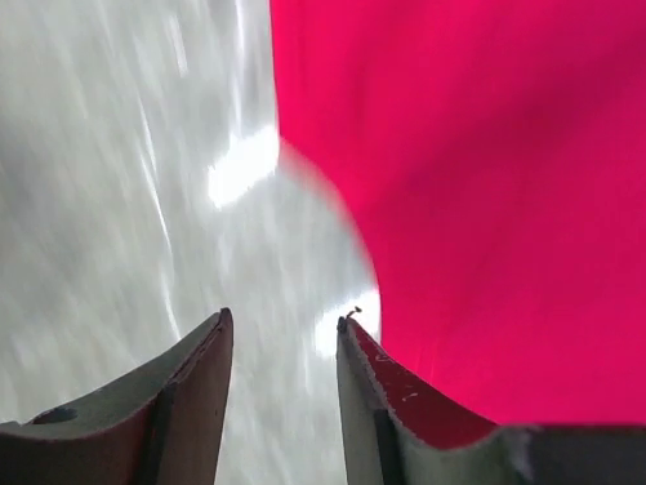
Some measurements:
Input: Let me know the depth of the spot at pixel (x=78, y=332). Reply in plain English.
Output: Its depth is about 288 mm.
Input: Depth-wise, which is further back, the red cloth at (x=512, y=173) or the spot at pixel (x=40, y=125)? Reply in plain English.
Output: It would be the spot at pixel (x=40, y=125).
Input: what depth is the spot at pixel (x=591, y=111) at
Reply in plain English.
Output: That's 210 mm.
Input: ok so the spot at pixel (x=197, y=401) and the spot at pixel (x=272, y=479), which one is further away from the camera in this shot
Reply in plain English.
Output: I think the spot at pixel (x=272, y=479).
